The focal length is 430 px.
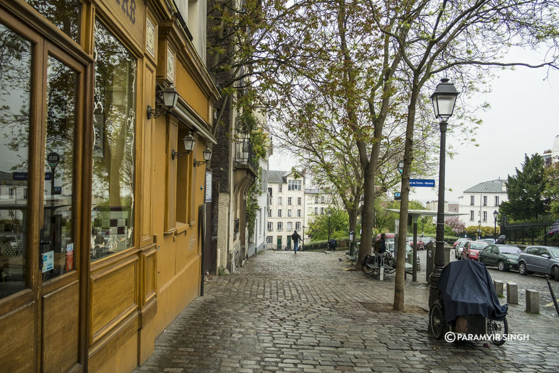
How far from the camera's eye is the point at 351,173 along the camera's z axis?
35.5 metres

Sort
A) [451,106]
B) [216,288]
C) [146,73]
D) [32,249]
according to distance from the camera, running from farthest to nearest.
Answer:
[216,288], [451,106], [146,73], [32,249]

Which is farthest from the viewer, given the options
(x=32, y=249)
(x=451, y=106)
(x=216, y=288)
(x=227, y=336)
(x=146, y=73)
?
(x=216, y=288)

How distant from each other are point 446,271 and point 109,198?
546 centimetres

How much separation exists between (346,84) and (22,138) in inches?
357

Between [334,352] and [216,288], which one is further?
[216,288]

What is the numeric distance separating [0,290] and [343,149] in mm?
23591

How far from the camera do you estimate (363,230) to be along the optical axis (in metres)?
18.6

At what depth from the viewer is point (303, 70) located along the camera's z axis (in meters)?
11.5

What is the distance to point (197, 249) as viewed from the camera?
33.8 feet

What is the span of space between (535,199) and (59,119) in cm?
5498

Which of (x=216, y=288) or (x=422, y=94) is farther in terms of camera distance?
(x=422, y=94)

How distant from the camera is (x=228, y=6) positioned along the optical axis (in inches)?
471

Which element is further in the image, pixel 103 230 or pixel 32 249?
pixel 103 230

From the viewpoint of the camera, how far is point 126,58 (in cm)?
505

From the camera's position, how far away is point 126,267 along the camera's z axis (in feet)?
16.3

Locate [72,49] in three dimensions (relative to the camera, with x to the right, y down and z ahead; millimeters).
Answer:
(-1687, -1114, 3533)

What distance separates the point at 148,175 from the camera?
225 inches

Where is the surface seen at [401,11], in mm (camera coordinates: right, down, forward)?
(2965, -4259, 10516)

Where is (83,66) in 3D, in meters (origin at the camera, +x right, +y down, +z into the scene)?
(-1.73, -1.06, 3.82)

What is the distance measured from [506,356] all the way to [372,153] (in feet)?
39.6

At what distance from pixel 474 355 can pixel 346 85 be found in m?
6.91

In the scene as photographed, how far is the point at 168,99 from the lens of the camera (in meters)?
6.22
